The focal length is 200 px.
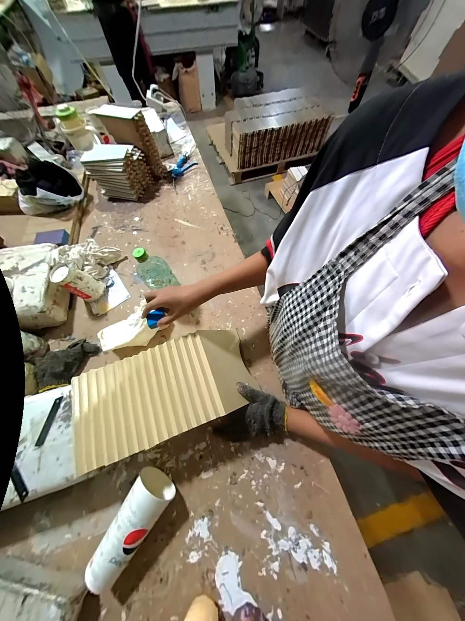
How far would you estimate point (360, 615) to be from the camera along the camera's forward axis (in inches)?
13.65

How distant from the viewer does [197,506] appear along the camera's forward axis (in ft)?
1.385

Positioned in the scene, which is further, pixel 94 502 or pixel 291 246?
pixel 94 502

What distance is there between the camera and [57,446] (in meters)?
0.402

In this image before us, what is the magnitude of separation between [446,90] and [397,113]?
1.07 inches

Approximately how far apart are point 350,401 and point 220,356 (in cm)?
30.4

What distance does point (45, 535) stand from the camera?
41.5 centimetres

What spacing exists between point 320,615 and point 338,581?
0.059 metres

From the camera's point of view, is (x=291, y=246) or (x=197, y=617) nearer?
(x=291, y=246)

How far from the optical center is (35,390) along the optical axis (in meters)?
0.493

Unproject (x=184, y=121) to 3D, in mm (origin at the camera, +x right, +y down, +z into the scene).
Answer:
(-296, -1156, 1194)

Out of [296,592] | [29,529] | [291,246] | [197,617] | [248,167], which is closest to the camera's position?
[291,246]

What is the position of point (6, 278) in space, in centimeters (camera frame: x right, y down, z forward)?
(-69.3, -9.8, 59.9)

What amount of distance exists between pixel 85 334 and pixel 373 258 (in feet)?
2.421

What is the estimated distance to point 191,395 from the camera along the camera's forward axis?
42.1 cm

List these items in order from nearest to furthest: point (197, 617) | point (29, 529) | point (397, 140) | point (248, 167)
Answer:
point (397, 140) → point (197, 617) → point (29, 529) → point (248, 167)

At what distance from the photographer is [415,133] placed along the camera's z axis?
0.496 feet

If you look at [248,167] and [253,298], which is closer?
[253,298]

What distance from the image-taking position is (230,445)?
0.465 metres

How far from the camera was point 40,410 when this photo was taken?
1.419ft

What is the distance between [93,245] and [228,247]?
486 millimetres

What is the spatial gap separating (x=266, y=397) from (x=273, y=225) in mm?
1953

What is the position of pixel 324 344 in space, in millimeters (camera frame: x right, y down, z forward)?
(107, 39, 226)
